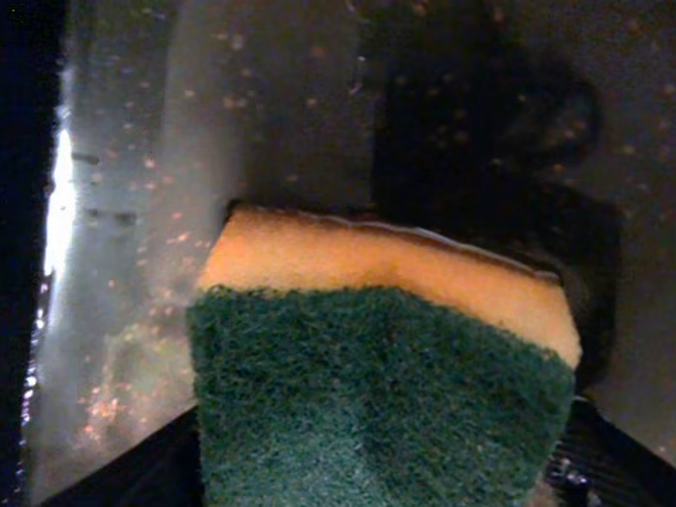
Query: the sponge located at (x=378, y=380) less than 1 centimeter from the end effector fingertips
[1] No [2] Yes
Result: [1]
